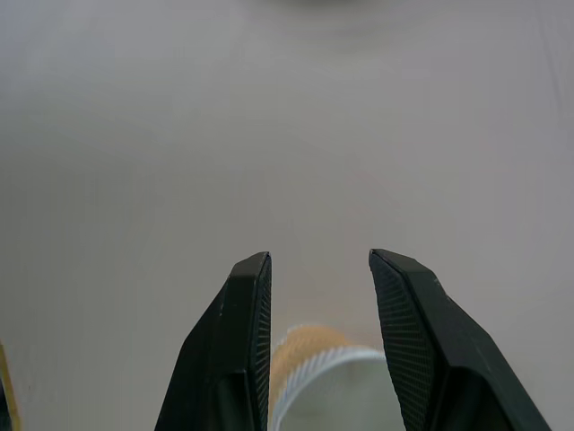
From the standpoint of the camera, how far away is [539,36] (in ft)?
0.883

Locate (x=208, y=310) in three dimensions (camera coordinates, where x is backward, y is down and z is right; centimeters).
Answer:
(-7.1, 1.9, -1.5)

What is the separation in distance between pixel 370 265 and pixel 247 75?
16.1cm

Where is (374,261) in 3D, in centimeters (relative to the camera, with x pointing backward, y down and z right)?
(-9.7, 1.2, 2.5)

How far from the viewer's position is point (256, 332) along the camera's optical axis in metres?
0.067

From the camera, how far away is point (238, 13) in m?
0.217

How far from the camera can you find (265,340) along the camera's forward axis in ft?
0.253

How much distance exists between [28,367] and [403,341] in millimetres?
211

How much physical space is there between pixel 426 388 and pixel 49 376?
0.211 m

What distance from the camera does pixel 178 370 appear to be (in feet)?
0.204

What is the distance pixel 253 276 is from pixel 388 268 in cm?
3.2

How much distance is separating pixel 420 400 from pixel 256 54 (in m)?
0.208

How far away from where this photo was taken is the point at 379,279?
93mm

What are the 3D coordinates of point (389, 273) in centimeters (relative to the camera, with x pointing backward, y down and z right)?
(-8.4, 1.4, 2.6)

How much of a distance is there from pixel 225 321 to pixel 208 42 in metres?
0.195

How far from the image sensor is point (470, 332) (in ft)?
0.207

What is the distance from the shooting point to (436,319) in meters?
0.066

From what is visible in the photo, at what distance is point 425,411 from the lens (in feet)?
0.215
